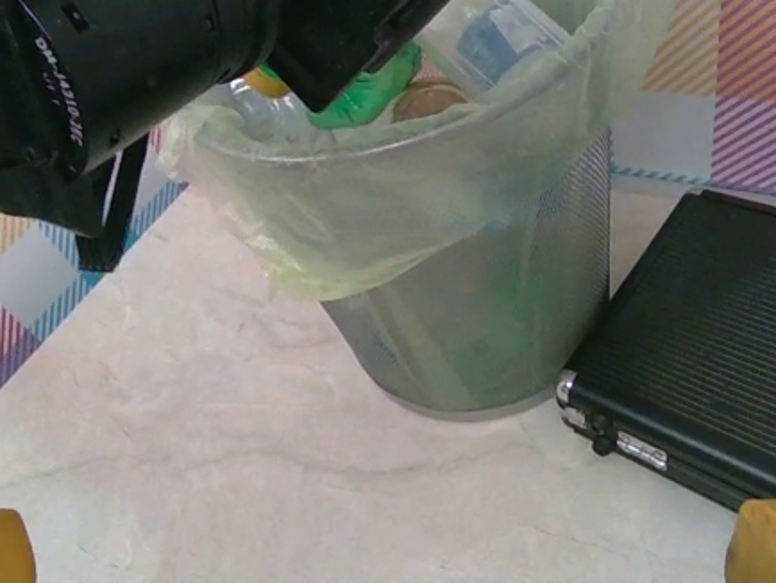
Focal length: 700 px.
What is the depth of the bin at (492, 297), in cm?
39.4
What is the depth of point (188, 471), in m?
0.584
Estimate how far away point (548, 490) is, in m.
0.479
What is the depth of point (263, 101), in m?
0.433
